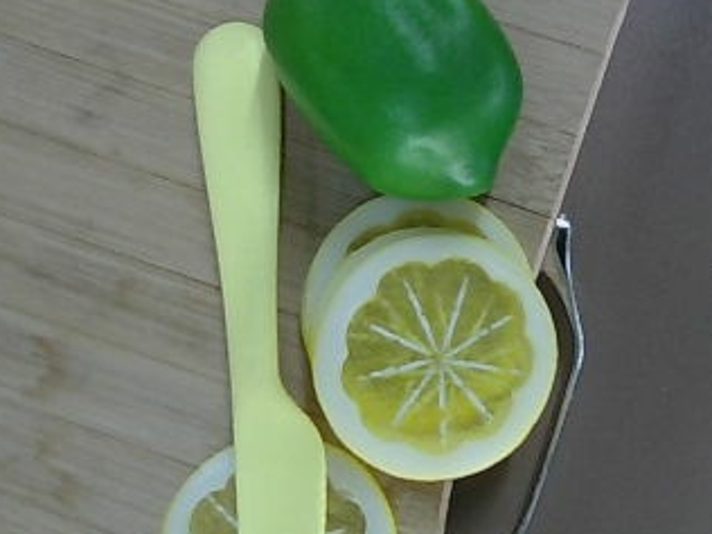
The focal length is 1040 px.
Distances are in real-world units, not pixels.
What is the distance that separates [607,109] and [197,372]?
12.9 centimetres

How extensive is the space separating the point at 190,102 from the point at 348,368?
85 mm

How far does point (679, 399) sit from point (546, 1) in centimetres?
11.0

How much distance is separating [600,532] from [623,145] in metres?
0.103

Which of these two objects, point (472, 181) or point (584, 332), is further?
point (584, 332)

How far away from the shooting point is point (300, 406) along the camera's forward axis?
0.863ft

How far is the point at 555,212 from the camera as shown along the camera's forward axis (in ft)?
0.867

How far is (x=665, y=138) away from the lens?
0.274 m

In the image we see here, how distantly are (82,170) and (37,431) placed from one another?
6.9 centimetres

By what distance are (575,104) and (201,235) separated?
4.05 inches

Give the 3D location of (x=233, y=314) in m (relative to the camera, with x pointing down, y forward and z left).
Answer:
(0.012, 0.268, 0.031)

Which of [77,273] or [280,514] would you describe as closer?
[280,514]

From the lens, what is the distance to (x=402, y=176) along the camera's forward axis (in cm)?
23.5

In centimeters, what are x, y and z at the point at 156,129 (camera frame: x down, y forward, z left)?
(-3.6, 28.2, 5.2)

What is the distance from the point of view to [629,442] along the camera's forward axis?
26.8 cm

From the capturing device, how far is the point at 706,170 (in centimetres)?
27.2

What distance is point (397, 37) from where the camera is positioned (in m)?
0.229

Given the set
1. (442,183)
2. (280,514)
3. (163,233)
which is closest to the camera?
(442,183)

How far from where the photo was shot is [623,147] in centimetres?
27.5

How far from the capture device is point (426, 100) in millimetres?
228

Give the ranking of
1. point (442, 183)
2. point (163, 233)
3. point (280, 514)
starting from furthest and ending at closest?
1. point (163, 233)
2. point (280, 514)
3. point (442, 183)

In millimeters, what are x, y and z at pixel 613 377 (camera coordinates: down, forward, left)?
(29, 270, -68)
